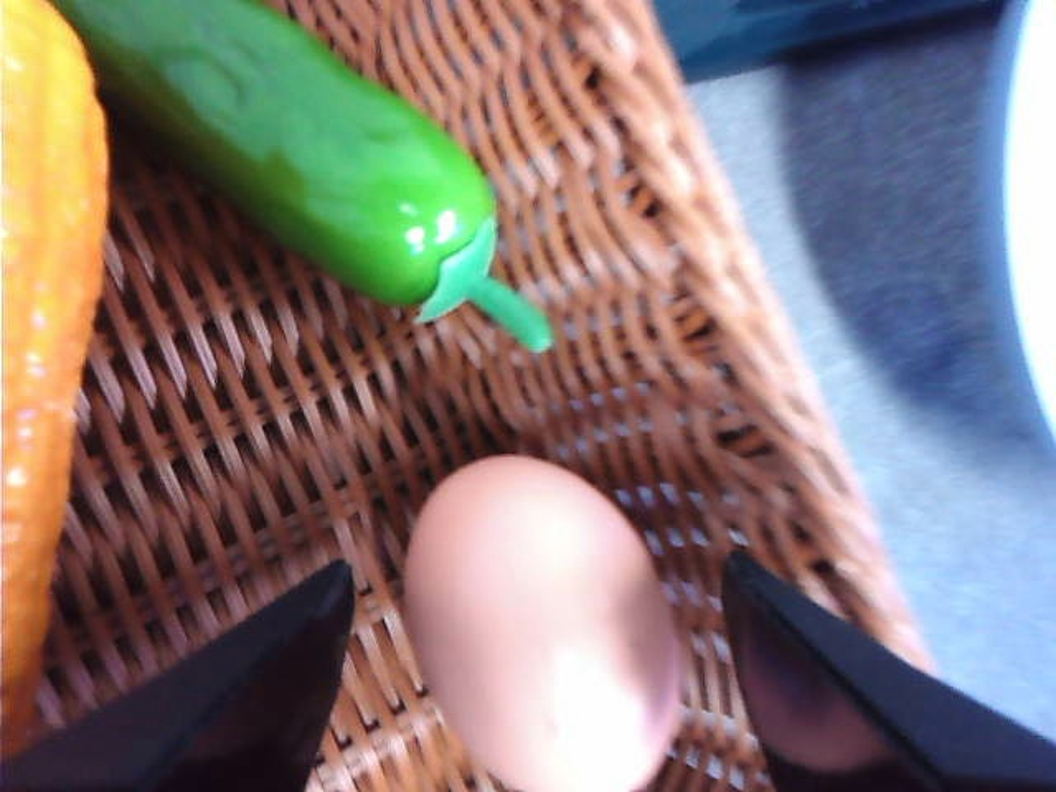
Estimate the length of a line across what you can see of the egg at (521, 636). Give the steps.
True size ≈ 4.2 cm
Edges: (423, 671), (660, 589)
Size in the image = √((660 - 423)² + (671 - 589)²) = 251 px
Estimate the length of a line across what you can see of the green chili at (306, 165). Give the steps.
True size ≈ 2.9 cm
Edges: (264, 226), (367, 80)
Size in the image = √((367 - 264)² + (226 - 80)²) = 179 px
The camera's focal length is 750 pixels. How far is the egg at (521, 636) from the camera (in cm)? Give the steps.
Depth = focal length × true size / size in the image = 750 × 4.2 / 251 = 12.5 cm
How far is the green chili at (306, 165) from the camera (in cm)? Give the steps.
Depth = focal length × true size / size in the image = 750 × 2.9 / 179 = 12.2 cm
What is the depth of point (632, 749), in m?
0.12
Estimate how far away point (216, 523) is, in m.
0.14
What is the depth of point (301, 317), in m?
0.15
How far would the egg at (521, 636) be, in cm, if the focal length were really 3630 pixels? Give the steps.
Depth = focal length × true size / size in the image = 3630 × 4.2 / 251 = 60.7 cm
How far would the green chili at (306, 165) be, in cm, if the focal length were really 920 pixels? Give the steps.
Depth = focal length × true size / size in the image = 920 × 2.9 / 179 = 14.9 cm
